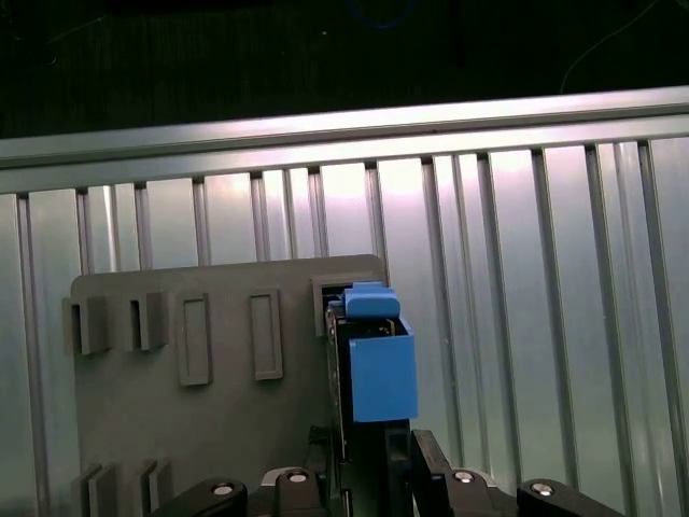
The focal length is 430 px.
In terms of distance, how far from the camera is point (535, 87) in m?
1.143

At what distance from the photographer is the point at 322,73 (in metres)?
1.110

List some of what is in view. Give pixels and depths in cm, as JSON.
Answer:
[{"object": "disk", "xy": [382, 372], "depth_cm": 13.0}]

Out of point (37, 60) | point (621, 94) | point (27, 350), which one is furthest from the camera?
point (37, 60)

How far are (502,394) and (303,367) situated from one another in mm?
140

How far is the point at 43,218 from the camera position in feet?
0.930

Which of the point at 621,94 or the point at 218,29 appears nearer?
the point at 621,94

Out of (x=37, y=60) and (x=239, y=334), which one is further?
(x=37, y=60)

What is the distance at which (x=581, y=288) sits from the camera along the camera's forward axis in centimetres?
30.0

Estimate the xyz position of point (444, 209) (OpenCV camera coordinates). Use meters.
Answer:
(0.069, -0.038, 0.298)

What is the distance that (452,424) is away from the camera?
0.964 feet

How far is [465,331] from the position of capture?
296 mm

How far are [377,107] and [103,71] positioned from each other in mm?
714

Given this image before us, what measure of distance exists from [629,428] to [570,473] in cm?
5.3

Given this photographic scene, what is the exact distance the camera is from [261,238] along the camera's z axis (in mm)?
291

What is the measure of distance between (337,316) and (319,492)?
0.194 ft

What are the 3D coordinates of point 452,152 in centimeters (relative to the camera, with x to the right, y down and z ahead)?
(7.6, -7.8, 29.9)

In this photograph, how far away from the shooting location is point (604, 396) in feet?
0.979
